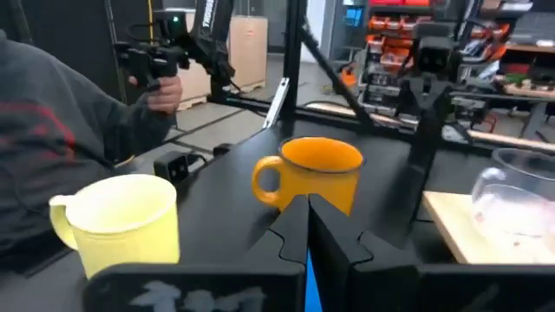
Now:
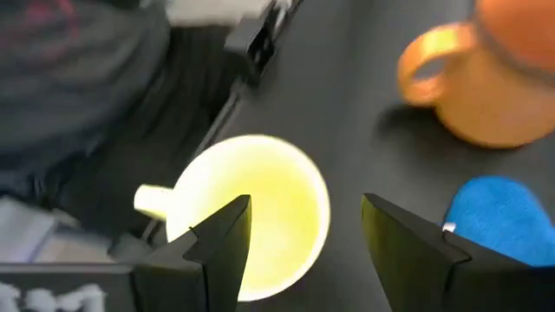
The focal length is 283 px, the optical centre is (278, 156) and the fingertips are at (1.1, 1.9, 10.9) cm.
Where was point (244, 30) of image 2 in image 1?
[168, 156]
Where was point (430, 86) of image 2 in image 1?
[274, 195]
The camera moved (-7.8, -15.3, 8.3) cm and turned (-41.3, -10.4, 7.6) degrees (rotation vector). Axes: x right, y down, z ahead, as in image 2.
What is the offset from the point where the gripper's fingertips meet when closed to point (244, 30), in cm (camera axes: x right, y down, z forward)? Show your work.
Same point in image 1: (168, 156)
Lens distortion: small
With the camera's turn undone = (168, 156) rotated by (41.3, 10.4, -7.6) degrees = (188, -66)
Parallax in y = -66 - 30 = -96 px
Pixels from centre = -66 - 156 = -222 px
Depth = (focal length * move down - pixels from centre * move ahead) / parallax = (283 * (-15.3) - (-222) * 8.3) / (-96) = (-4329.9 - (-1842.6)) / (-96) = -2487.3 / (-96) = 25.9 cm
Right of the camera = (x - centre x) * depth / focal length = (244 - 278) * 25.9 / 283 = -3.1 cm
Down from the camera = (y - centre y) * depth / focal length = (30 - 156) * 25.9 / 283 = -11.5 cm
Offset = (right, down, depth) - fingertips = (-3.1, -11.5, 25.9) - (1.1, 1.9, 10.9) = (-4.2, -13.4, 15.0) cm
Would the fingertips close on that exact spot? no
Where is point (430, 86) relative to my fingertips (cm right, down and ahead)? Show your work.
Same point in image 1: (274, 195)
Lens distortion: small
With the camera's turn undone = (274, 195) rotated by (41.3, 10.4, -7.6) degrees = (323, -36)
Parallax in y = -36 - 86 = -122 px
Pixels from centre = -36 - 156 = -192 px
Depth = (focal length * move down - pixels from centre * move ahead) / parallax = (283 * (-15.3) - (-192) * 8.3) / (-122) = (-4329.9 - (-1593.6)) / (-122) = -2736.3 / (-122) = 22.4 cm
Right of the camera ≈ 12.1 cm
Down from the camera ≈ -5.7 cm
Offset = (right, down, depth) - fingertips = (12.1, -5.7, 22.4) - (1.1, 1.9, 10.9) = (11.0, -7.6, 11.5) cm
Would the fingertips close on that exact spot? no
